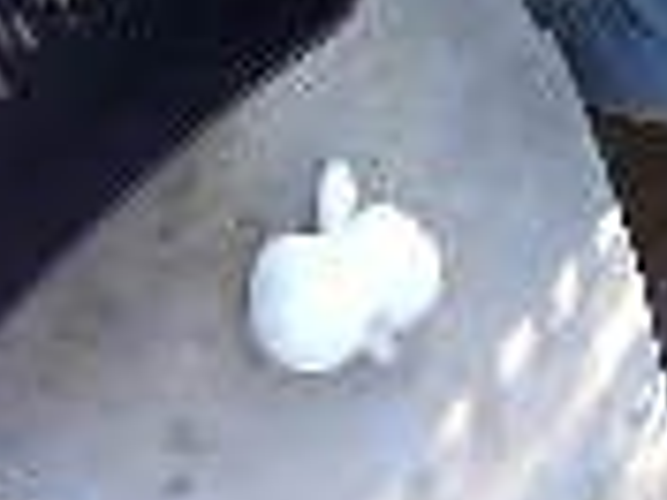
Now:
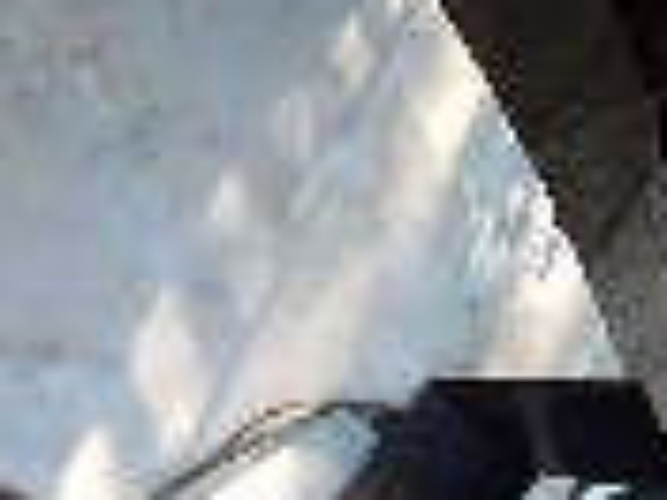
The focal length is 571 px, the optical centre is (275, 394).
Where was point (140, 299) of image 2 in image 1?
[373, 493]
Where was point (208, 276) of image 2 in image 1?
[425, 475]
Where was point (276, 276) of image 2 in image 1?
[471, 473]
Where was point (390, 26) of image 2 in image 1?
[596, 267]
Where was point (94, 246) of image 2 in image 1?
[354, 453]
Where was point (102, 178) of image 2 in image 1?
[374, 401]
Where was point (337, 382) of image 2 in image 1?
out of view
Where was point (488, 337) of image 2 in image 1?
out of view
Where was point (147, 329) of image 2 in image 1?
out of view
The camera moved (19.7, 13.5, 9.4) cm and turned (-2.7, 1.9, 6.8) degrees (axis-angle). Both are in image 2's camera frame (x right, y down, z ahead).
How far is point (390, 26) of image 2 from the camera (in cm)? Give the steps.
Same point in image 1: (596, 267)
Lens distortion: too large to triangulate
Estimated depth ≈ 45.2 cm
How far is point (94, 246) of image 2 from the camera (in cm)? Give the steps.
Same point in image 1: (354, 453)
Lens distortion: too large to triangulate
Estimated depth ≈ 41.7 cm
